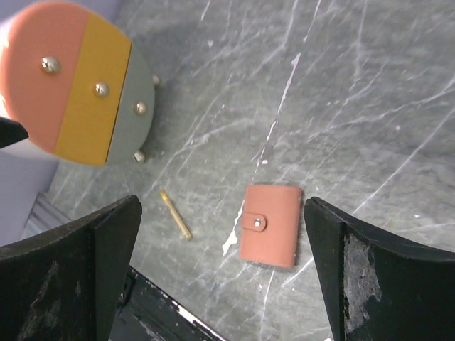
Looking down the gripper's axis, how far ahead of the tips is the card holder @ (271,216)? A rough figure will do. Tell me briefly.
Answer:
It's 11 cm.
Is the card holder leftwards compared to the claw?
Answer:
no
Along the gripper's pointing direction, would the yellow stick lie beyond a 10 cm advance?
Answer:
yes
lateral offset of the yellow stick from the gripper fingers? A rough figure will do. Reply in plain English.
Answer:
10 cm to the left to line up with the yellow stick.
